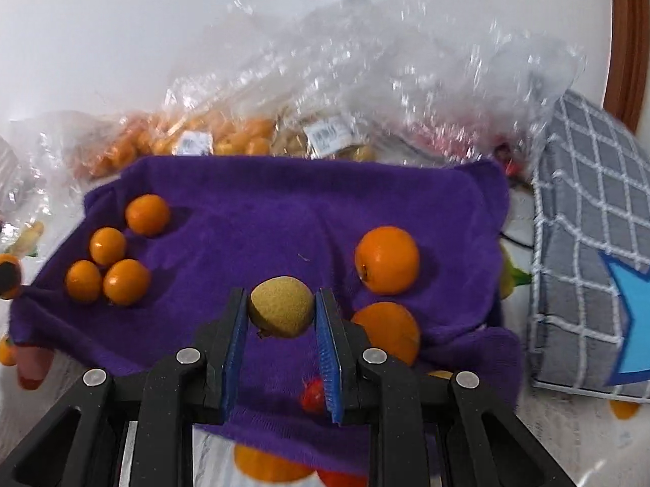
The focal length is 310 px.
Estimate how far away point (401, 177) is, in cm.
23.3
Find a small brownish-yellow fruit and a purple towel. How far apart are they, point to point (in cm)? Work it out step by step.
Small brownish-yellow fruit: at (281, 303), depth ≈ 10.8 cm
Purple towel: at (248, 219), depth ≈ 26.1 cm
Offset in the image plane ≈ 4.0 cm
Depth offset = 26.1 − 10.8 = 15.3 cm
Distance = √(offset in the image plane² + depth offset²) = √(4.0² + 15.3²) = 15.8 cm
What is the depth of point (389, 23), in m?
0.249
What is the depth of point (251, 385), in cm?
15.6
